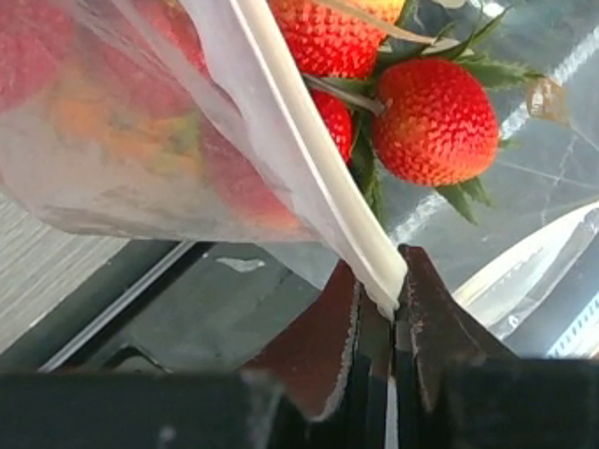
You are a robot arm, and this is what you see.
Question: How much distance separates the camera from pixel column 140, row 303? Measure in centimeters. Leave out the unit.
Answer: 41.3

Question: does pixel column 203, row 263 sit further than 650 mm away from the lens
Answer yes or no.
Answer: No.

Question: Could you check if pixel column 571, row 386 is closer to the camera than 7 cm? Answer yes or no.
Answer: Yes.

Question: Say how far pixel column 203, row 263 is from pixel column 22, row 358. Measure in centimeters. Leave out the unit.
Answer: 10.3

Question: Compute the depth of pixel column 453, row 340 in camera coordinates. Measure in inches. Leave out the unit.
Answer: 3.5

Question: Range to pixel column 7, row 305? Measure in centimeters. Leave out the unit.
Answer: 36.3

